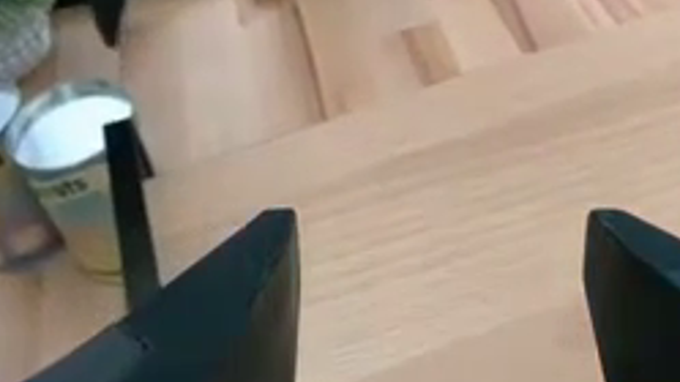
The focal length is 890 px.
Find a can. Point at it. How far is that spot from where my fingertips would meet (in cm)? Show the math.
Where the fingertips would meet: at (455, 242), depth ≈ 10.9 cm
Can: at (58, 126), depth ≈ 46.9 cm
Forward = object depth - fingertip depth = 46.9 - 10.9 = 36.0 cm
Right of the fingertips ≈ -17.4 cm
Down from the fingertips ≈ 0.0 cm
Distance = sqrt(forward^2 + right^2 + down^2) = sqrt(36.0^2 + (-17.4)^2 + 0.0^2) = 40.0 cm
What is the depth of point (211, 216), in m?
0.336
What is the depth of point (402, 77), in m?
0.603
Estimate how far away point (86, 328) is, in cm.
48.5
